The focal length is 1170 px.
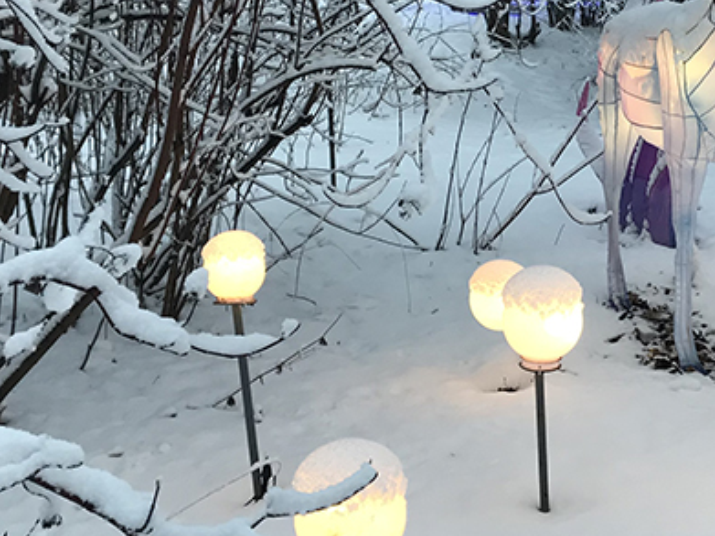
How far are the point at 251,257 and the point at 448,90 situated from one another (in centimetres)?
199

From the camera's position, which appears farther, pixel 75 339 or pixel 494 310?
pixel 75 339

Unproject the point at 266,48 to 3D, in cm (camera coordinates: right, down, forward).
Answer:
(-38, -93, 506)

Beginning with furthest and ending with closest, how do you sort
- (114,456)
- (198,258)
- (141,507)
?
(198,258), (114,456), (141,507)

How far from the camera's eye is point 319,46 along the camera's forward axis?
4793 millimetres

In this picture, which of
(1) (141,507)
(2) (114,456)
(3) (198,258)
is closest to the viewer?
(1) (141,507)

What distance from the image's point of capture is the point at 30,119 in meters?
4.40

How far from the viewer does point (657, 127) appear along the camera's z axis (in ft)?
16.0

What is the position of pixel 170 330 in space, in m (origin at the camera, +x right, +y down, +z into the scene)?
(-0.23, 0.07, 1.57)

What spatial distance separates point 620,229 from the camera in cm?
630

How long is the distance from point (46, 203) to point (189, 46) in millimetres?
1179

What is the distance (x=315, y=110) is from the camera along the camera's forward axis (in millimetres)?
6439

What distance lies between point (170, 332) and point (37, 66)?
2925 mm

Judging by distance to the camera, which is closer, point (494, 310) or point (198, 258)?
point (494, 310)

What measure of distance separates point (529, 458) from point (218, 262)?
126cm

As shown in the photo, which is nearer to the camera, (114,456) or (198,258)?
(114,456)

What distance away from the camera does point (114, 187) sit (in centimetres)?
534

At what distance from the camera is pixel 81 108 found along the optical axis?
5.18 m

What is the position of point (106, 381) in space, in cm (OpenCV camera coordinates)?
(-96, 43, 499)

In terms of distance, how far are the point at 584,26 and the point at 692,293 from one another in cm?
740

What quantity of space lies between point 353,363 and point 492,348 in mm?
592

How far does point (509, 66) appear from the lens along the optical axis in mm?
10528

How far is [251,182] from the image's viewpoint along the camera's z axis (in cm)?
496
